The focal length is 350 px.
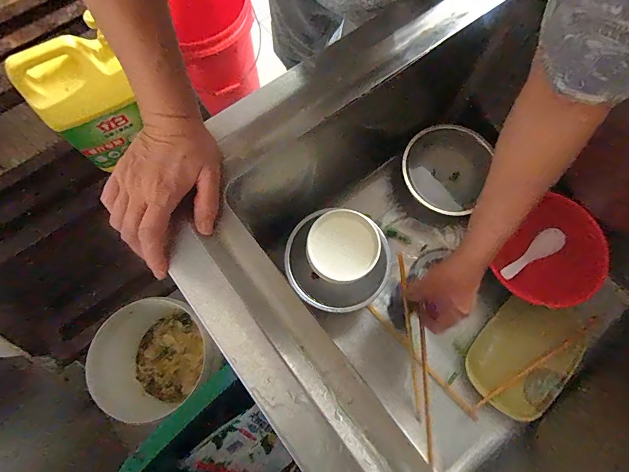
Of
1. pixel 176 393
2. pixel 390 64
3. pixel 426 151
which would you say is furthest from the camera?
pixel 176 393

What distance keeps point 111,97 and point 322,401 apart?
0.63 meters

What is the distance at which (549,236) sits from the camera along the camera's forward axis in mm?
582

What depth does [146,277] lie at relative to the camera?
3.173 feet

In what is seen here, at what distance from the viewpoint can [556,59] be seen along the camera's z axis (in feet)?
0.95

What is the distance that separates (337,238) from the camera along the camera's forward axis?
1.758 ft

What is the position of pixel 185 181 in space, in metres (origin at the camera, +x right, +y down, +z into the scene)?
(-0.113, -0.048, 0.304)

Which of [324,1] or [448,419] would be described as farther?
[448,419]

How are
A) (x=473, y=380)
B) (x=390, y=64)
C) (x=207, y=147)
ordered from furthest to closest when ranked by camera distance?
(x=473, y=380) > (x=390, y=64) > (x=207, y=147)

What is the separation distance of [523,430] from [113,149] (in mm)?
872

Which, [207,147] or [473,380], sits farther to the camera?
[473,380]

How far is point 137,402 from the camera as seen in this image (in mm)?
948

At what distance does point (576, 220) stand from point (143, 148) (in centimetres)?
65.1

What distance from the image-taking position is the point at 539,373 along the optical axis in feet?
1.79

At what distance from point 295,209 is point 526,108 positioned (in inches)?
14.19

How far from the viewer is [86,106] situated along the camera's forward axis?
1.997 ft

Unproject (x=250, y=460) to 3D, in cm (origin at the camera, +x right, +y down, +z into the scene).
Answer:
(-12.5, 43.9, 68.1)

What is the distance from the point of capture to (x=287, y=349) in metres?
0.29

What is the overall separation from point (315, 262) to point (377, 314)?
0.461 feet

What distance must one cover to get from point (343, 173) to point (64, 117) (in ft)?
1.61

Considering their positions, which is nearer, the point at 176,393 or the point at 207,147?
the point at 207,147

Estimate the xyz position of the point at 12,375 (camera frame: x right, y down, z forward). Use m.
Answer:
(-0.690, 0.318, 0.796)

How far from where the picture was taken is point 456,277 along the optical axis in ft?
1.37
